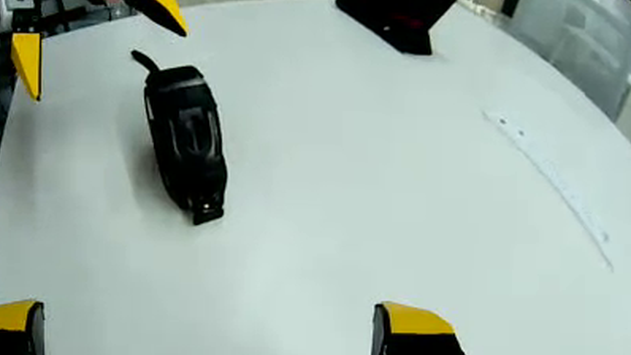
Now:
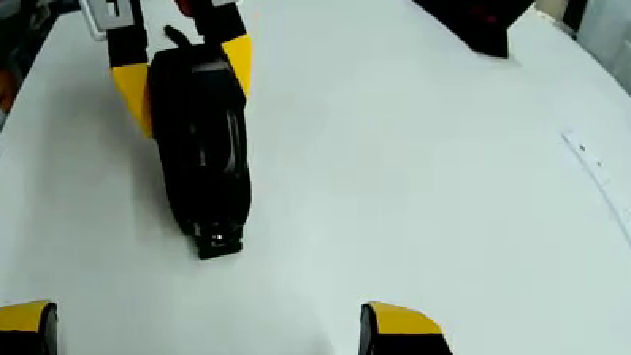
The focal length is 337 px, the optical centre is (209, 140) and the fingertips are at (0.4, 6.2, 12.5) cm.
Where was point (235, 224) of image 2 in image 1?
[217, 195]
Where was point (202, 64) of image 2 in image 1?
[180, 82]
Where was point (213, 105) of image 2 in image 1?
[195, 109]
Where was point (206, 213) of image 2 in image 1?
[199, 190]
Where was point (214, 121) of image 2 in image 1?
[198, 120]
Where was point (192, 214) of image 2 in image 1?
[188, 193]
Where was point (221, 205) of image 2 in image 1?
[209, 183]
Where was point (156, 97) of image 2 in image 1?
[154, 106]
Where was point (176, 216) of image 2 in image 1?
[173, 198]
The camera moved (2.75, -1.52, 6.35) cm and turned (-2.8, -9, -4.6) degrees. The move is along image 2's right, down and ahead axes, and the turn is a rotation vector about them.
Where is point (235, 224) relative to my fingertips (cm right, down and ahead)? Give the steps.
Match in image 1: (217, 195)
Lens distortion: small
Corrected for the turn = (217, 195) rotated by (2.8, 9, 4.6) degrees = (266, 182)
Disparity in y = 182 - 224 = -42 px
Pixels from centre = 182 - 140 = 42 px
Depth = (focal length * move down - pixels from centre * move ahead) / disparity = (337 * (-1.52) - 42 * 6.35) / (-42) = (-512.24 - 266.7) / (-42) = -778.94 / (-42) = 18.5 cm
Right of the camera = (x - centre x) * depth / focal length = (235 - 209) * 18.5 / 337 = 1.4 cm
Down from the camera = (y - centre y) * depth / focal length = (224 - 140) * 18.5 / 337 = 4.6 cm
From the fingertips = (right, down, depth) - fingertips = (1.4, 4.6, 18.5) - (0.4, 6.2, 12.5) = (1.0, -1.6, 6.0) cm
Between the fingers? no
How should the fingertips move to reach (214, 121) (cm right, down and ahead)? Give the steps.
Match in image 1: (198, 120)
Lens distortion: small
Corrected for the turn = (198, 120) rotated by (2.8, 9, 4.6) degrees = (254, 104)
Disparity in x = 254 - 214 = 40 px
Pixels from centre = 254 - 209 = 45 px
Depth = (focal length * move right - pixels from centre * move ahead) / disparity = (337 * 2.75 - 45 * 6.35) / 40 = (926.75 - 285.75) / 40 = 641 / 40 = 16.0 cm
Right of the camera = (x - centre x) * depth / focal length = (214 - 209) * 16.0 / 337 = 0.2 cm
Down from the camera = (y - centre y) * depth / focal length = (121 - 140) * 16.0 / 337 = -0.9 cm
From the fingertips = (right, down, depth) - fingertips = (0.2, -0.9, 16.0) - (0.4, 6.2, 12.5) = (-0.2, -7.1, 3.5) cm
Between the fingers? no
